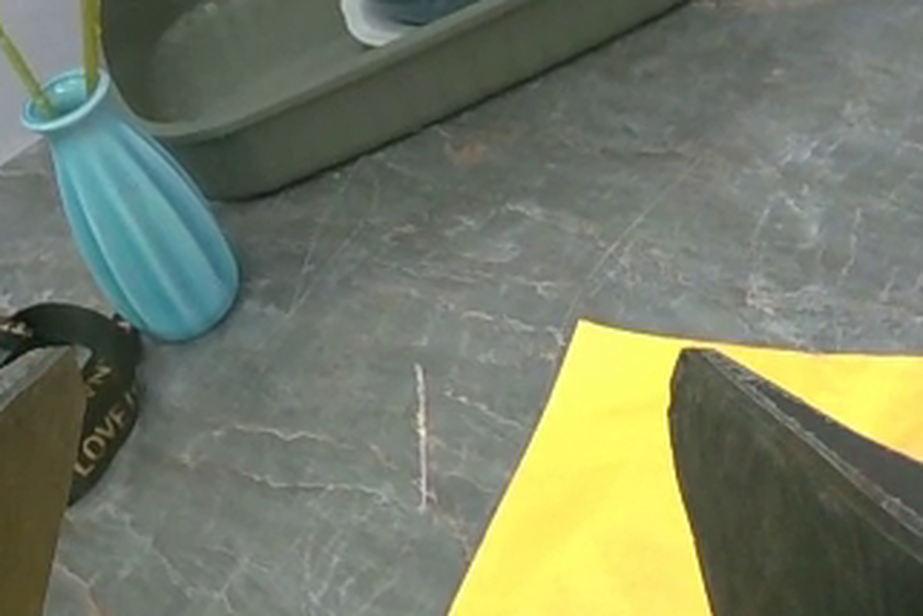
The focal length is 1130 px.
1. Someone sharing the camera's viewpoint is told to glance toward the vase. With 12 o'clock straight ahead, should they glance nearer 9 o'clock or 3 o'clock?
9 o'clock
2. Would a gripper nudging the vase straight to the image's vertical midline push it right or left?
Right
